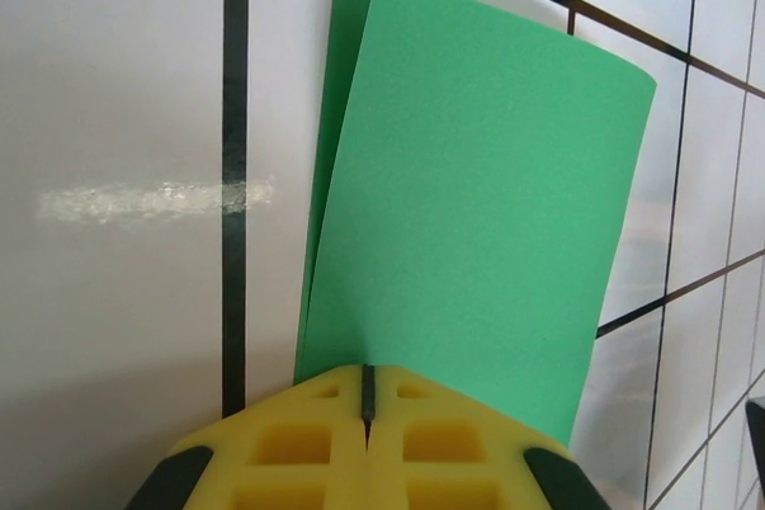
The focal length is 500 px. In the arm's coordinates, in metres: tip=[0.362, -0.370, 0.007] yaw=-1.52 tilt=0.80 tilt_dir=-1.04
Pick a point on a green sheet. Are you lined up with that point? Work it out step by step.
Green sheet: pixel (461, 117)
Going straight down, the gripper lands at: (360, 388)
Error right in the picture ≈ 0.022 m
Error up in the picture ≈ 0.051 m
Picture right, in the arm's axes = (cos(yaw), sin(yaw)) = (cos(-1.52), sin(-1.52)) = (0.051, -0.999)
Picture up, in the arm's axes = (-sin(yaw), cos(yaw)) = (0.999, 0.051)
Move = error right × picture right + error up × picture up = 0.022 × (0.051, -0.999) + 0.051 × (0.999, 0.051) = (0.052, -0.019) m
Goal = tip + move = (0.362, -0.370) + (0.052, -0.019) = (0.414, -0.389) m
Length of the move = √(0.052² + (-0.019)²) = 0.055 m
Lined up (within 0.02 m)? 0.055 ≥ 0.02, so no
